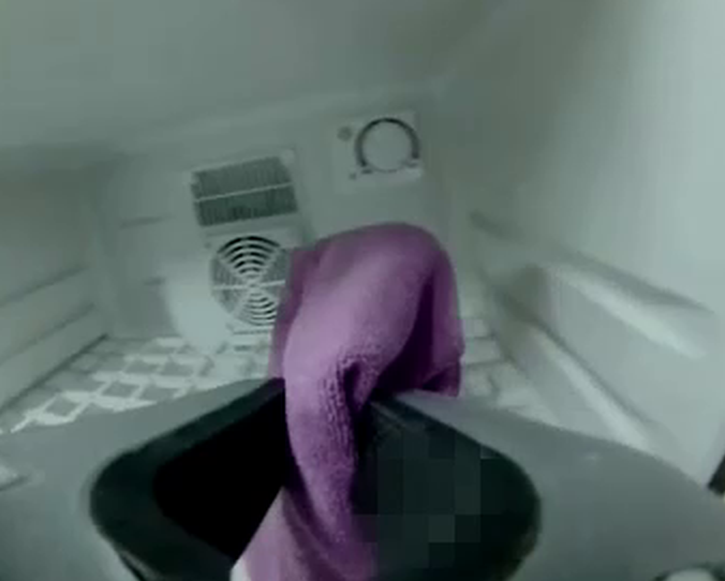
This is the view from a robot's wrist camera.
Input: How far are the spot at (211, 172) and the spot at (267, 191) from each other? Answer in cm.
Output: 4.9cm.
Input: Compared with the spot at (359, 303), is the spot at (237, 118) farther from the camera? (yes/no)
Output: Yes.
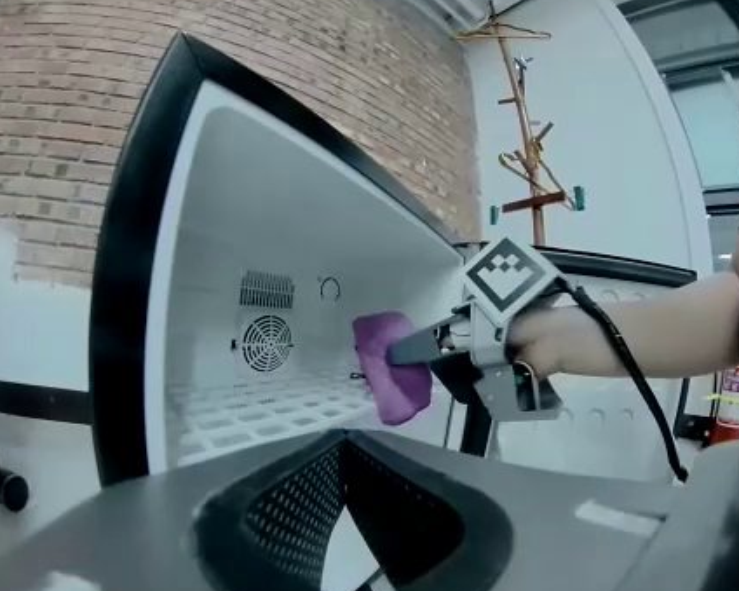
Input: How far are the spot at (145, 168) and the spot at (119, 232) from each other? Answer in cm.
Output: 2.7cm.
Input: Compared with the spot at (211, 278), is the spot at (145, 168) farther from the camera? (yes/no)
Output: No.
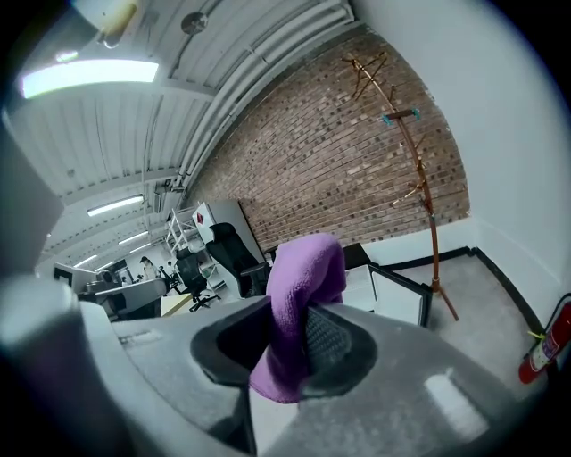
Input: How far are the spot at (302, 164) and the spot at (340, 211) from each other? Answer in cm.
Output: 63.9cm.
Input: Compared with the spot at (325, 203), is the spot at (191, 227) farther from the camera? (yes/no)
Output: Yes.
